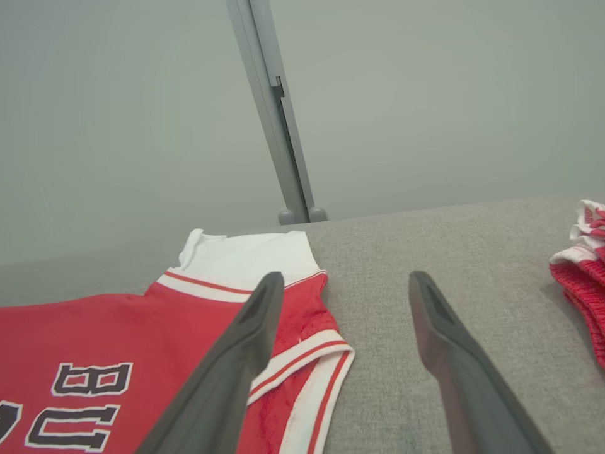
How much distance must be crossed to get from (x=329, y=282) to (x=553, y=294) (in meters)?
0.167

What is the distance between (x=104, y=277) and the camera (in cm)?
36.2

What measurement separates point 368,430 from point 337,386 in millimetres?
29

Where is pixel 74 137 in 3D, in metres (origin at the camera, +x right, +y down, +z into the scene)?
(-0.491, -0.191, 0.735)

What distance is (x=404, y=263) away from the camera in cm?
26.2

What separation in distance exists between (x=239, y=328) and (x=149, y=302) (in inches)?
8.96

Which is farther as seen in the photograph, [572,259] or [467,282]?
[467,282]

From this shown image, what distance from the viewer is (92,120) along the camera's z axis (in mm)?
709

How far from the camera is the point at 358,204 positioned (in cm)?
69.4

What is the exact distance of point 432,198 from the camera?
65.5cm

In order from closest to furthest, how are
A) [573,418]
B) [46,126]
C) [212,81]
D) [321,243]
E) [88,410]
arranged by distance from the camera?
[573,418] < [88,410] < [321,243] < [212,81] < [46,126]

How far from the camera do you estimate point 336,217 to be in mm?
719

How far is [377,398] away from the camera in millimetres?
161

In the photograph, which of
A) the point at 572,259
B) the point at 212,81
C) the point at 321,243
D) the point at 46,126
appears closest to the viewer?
the point at 572,259

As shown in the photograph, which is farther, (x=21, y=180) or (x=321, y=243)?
(x=21, y=180)

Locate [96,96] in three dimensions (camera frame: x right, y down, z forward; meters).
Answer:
(-0.409, -0.259, 0.682)

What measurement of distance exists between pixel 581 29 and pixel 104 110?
35.07 inches

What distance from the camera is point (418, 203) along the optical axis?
665 millimetres

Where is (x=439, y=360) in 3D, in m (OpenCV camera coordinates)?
(0.034, 0.034, 0.073)

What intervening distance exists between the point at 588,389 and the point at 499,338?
0.163ft

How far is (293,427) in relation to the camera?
0.154 m

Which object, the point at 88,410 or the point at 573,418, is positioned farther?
the point at 88,410

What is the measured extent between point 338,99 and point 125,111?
1.419 ft
